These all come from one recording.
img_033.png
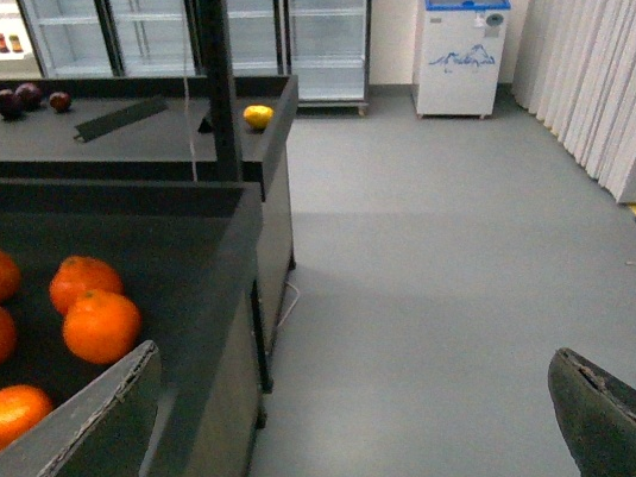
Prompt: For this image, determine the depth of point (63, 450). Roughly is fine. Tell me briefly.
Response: Its depth is about 7 cm.

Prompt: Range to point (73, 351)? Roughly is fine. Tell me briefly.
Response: Point (73, 351) sits about 64 cm away.

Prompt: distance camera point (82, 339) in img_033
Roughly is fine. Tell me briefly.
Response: It's roughly 62 cm from the lens.

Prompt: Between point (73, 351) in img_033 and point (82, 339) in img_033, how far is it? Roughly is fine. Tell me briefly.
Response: That's roughly 3 cm.

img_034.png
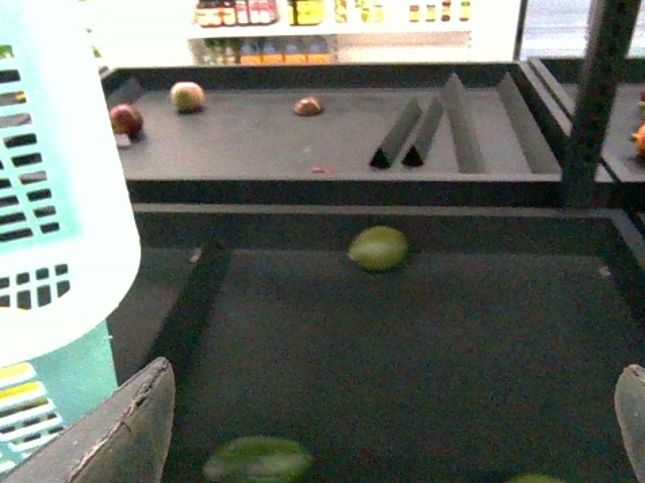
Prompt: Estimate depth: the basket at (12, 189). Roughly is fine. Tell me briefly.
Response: Its depth is about 39 cm.

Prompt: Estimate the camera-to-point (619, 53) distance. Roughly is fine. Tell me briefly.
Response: Its depth is about 71 cm.

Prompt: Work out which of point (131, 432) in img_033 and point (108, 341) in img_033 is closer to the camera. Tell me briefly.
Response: Point (131, 432) in img_033 is closest.

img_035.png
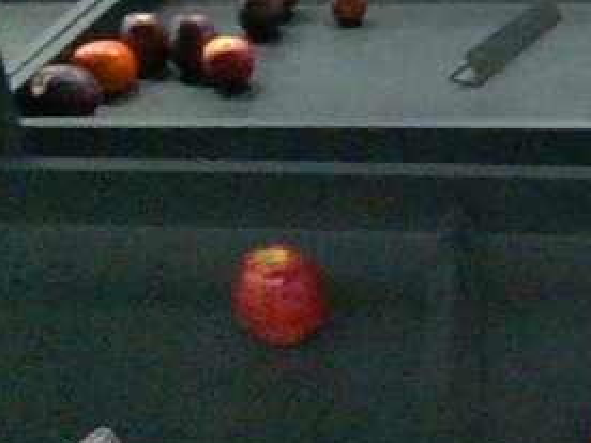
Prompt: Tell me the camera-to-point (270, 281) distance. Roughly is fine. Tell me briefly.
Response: 74 cm.

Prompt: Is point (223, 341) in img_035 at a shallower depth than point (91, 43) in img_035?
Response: yes

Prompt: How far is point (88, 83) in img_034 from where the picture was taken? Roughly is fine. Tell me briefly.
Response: It's 27 cm away.

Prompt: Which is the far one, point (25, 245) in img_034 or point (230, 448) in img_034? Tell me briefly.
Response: I think point (230, 448) in img_034.

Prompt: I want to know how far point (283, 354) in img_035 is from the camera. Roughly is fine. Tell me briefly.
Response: Approximately 75 cm.

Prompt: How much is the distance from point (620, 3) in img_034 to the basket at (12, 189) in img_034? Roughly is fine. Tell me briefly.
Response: 70 cm or so.

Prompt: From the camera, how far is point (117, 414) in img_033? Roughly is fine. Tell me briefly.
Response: About 8 cm from the camera.

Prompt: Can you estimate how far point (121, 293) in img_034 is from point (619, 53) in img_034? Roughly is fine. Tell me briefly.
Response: 74 cm or so.

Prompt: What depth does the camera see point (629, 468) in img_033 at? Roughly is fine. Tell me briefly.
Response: Approximately 8 cm.

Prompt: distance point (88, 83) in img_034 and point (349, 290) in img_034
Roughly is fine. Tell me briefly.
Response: It comes to 57 cm.

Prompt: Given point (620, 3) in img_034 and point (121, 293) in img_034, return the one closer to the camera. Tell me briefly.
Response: It looks like point (121, 293) in img_034 is nearer.

